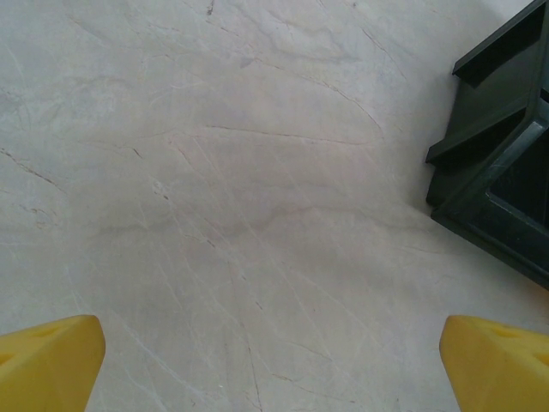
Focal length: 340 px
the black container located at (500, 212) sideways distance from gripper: right: 12.1 centimeters
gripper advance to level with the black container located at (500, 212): 8.9 centimeters
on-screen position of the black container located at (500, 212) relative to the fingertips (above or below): above
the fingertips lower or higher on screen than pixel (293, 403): higher
